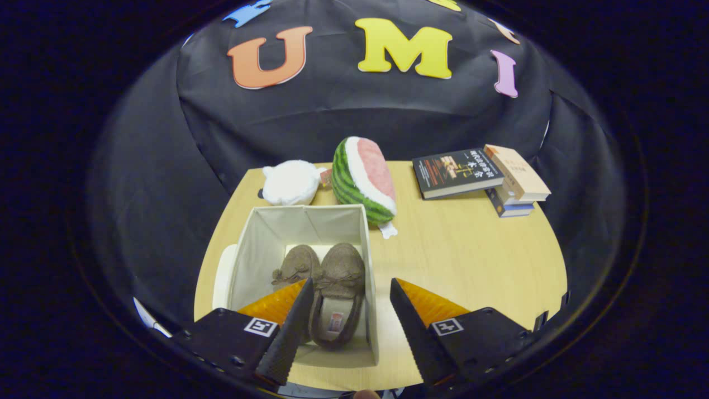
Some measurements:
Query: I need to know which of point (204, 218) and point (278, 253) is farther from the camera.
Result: point (204, 218)
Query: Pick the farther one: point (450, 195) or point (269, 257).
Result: point (450, 195)
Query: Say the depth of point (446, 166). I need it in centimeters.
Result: 49.5
